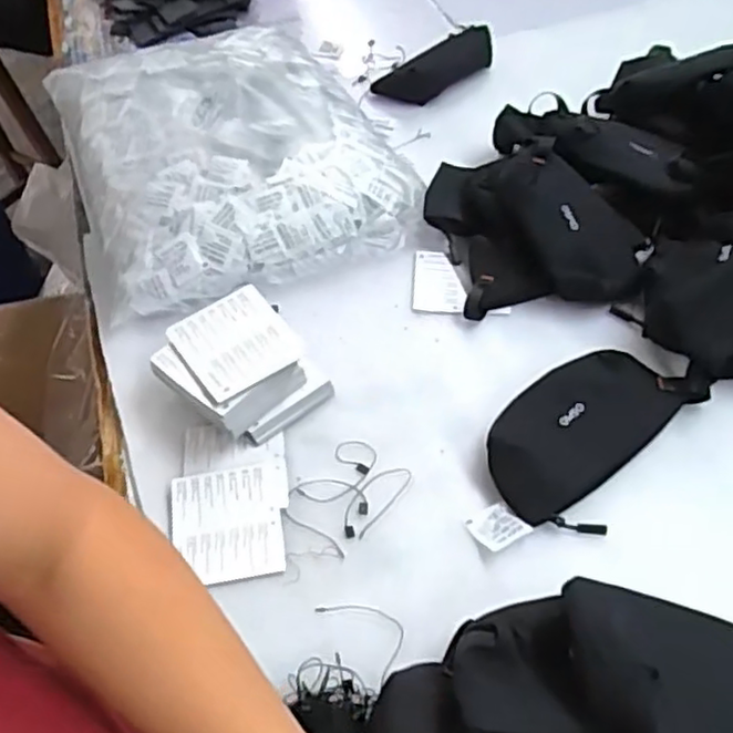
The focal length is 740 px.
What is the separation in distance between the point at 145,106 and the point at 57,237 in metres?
0.61

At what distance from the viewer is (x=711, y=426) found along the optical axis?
0.66 metres

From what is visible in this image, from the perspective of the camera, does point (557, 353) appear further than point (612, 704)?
Yes

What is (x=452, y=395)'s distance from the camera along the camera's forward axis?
0.68 m

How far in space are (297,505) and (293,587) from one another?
0.08 m

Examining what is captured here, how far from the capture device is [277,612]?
0.56 meters

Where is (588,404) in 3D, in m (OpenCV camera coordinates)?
(0.198, 0.034, 0.656)

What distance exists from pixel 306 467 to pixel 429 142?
1.799 ft

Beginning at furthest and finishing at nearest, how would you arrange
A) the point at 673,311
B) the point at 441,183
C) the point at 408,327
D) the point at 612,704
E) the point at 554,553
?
1. the point at 441,183
2. the point at 408,327
3. the point at 673,311
4. the point at 554,553
5. the point at 612,704

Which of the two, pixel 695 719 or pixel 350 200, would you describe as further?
pixel 350 200

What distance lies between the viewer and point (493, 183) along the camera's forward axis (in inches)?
31.93

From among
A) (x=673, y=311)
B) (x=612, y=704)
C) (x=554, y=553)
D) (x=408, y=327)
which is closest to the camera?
(x=612, y=704)

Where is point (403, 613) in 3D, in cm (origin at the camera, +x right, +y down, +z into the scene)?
(2.8, 19.0, 56.6)

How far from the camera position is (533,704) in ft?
1.52

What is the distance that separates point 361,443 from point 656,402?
26.9 cm

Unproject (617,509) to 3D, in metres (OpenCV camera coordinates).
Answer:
(0.209, 0.120, 0.615)

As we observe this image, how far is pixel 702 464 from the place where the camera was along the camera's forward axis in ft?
2.10

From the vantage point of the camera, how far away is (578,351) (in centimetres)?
69.4

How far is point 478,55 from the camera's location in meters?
1.12

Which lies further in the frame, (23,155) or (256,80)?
(23,155)

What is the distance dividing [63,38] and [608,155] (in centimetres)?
90.5

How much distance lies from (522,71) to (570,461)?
707mm

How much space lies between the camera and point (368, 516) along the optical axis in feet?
2.04
